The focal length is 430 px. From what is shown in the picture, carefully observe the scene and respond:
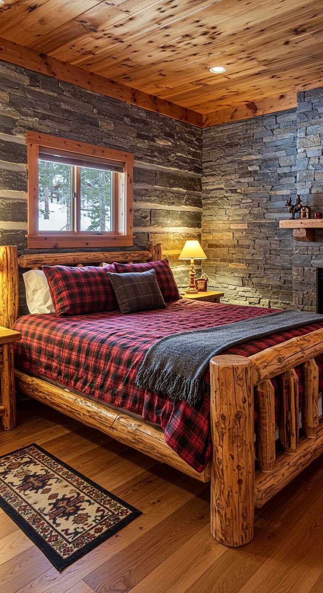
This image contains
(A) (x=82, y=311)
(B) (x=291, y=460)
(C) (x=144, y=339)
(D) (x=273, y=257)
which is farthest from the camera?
(D) (x=273, y=257)

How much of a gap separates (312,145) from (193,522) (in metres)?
3.70

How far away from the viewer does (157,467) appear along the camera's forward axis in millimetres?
2506

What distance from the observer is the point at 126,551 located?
1.81 meters

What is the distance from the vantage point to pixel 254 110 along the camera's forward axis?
4.86 m

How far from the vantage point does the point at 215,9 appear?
290 cm

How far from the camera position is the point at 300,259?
4418 millimetres

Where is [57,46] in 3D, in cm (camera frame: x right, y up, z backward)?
(-83, 200, -342)

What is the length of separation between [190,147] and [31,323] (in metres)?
3.18

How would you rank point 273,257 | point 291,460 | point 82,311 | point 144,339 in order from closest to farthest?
point 291,460
point 144,339
point 82,311
point 273,257

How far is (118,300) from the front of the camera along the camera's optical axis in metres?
3.49

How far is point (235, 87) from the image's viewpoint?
14.5 feet

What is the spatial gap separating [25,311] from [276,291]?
2.75m

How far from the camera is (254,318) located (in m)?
3.01

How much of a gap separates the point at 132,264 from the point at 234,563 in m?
2.82

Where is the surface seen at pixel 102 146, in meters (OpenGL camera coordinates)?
(-0.57, 1.46, -4.16)

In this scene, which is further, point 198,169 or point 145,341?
point 198,169

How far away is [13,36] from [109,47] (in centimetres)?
73

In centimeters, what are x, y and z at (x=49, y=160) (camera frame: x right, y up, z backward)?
(-99, 120, -377)

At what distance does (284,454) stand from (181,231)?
3508 mm

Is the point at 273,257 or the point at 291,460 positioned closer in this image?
the point at 291,460

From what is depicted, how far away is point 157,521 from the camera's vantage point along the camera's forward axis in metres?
2.01

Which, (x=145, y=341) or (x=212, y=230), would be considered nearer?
(x=145, y=341)
